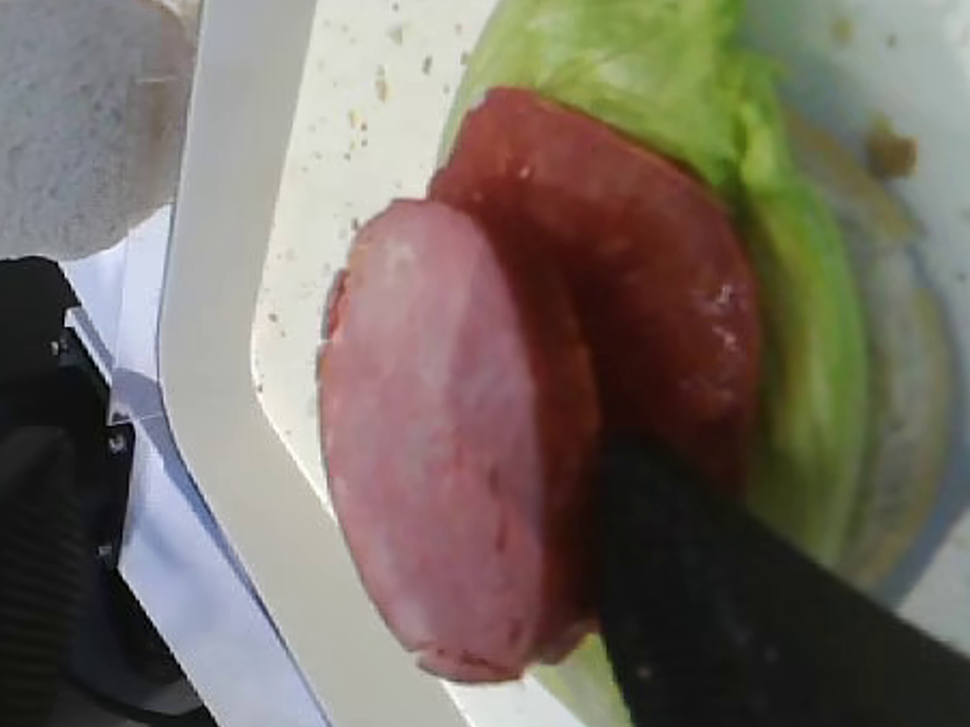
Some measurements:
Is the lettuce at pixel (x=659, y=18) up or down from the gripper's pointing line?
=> Up.
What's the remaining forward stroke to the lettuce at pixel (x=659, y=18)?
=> 2.9cm.
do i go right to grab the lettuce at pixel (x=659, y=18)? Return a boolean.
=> True
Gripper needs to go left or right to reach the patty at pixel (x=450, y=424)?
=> Right.
